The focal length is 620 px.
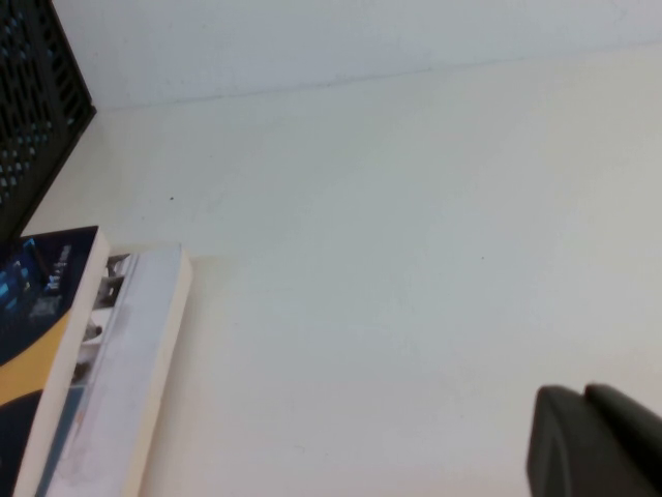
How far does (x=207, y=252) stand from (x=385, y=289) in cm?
12.6

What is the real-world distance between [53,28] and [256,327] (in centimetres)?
35.1

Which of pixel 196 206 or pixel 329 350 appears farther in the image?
pixel 196 206

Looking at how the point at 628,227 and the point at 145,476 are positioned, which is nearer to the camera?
the point at 145,476

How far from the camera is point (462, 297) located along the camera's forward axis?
34.5cm

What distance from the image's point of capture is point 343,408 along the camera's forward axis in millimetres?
300

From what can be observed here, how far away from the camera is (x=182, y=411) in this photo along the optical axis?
0.313 metres

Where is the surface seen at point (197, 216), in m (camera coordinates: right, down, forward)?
(-0.092, -0.035, 0.444)

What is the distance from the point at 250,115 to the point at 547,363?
35.5cm

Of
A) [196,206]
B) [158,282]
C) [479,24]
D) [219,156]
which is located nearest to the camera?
[158,282]

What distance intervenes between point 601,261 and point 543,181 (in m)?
0.084

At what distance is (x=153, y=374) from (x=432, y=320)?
147 mm

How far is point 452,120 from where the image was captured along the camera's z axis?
19.55 inches

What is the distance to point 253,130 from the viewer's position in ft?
1.741

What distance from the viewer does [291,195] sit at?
44.9 cm

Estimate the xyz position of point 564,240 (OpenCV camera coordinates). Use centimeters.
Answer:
(14.1, -1.4, 36.9)

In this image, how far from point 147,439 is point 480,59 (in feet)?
1.458

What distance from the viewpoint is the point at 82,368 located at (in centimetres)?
30.9

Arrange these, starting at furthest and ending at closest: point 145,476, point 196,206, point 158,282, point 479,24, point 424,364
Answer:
point 479,24
point 196,206
point 158,282
point 424,364
point 145,476

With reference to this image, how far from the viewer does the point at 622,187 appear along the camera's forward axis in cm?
39.9

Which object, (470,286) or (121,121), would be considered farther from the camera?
(121,121)

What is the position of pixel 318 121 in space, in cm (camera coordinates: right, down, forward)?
(-0.6, -12.2, 52.7)

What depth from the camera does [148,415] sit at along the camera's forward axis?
0.288 meters
